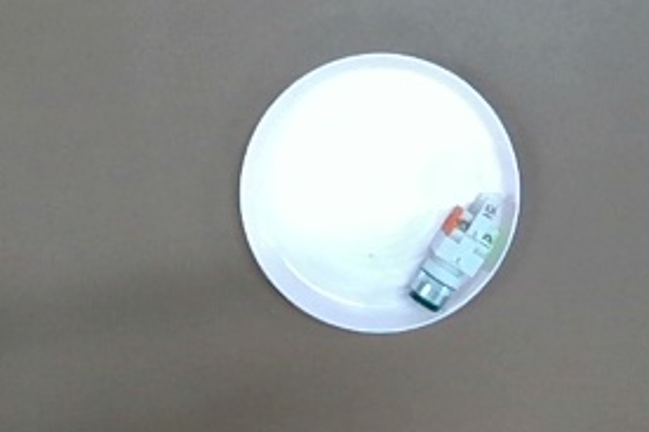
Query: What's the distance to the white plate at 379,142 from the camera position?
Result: About 60.9 cm.
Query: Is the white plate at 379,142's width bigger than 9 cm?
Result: Yes.
